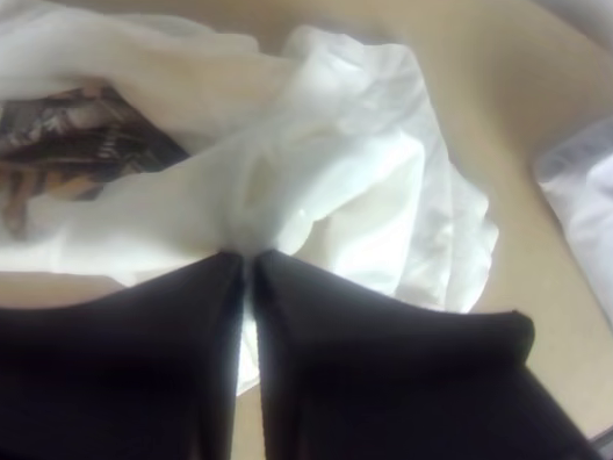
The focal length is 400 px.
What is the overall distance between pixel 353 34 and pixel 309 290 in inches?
11.99

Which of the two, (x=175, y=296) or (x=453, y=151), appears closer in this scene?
(x=175, y=296)

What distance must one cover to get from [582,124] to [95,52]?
411 millimetres

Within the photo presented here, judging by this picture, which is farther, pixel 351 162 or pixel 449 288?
pixel 449 288

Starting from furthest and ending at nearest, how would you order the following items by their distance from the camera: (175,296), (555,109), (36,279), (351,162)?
(555,109) > (36,279) > (351,162) > (175,296)

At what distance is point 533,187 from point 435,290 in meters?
0.150

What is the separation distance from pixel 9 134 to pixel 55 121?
49 millimetres

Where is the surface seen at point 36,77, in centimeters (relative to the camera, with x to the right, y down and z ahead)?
(-20.5, -10.9, 23.6)

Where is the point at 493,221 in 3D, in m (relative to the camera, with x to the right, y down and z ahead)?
(0.139, -0.001, 0.273)

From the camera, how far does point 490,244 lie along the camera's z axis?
0.815 ft

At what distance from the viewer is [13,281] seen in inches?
9.46

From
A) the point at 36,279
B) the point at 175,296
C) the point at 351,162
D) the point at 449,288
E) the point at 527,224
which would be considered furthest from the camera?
the point at 527,224

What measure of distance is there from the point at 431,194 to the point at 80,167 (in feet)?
0.741

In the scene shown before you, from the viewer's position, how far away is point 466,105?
29.9 centimetres

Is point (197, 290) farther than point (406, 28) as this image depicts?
No

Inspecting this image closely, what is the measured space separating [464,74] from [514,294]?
0.185 m

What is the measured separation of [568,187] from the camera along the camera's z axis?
226 mm

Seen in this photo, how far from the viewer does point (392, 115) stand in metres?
0.252

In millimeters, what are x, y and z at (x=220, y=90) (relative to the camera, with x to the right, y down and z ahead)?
(-47, -77, 207)

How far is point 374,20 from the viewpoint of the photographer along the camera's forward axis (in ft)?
1.055

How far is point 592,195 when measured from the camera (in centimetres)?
21.4

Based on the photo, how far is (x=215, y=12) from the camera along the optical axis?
320mm

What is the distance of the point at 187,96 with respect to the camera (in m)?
0.210
